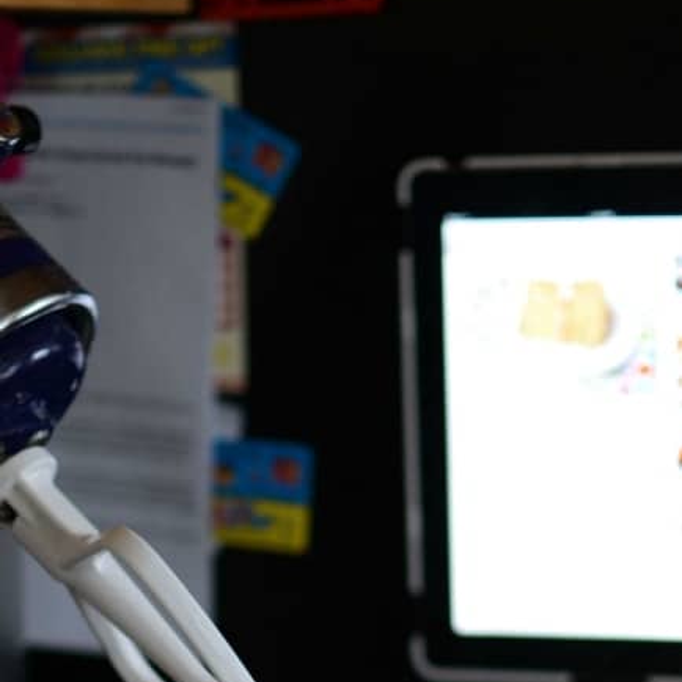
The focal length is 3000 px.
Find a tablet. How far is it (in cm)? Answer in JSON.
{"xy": [608, 421], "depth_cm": 141.3}
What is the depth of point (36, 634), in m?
1.544
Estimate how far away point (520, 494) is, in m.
1.432
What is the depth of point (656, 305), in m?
1.397
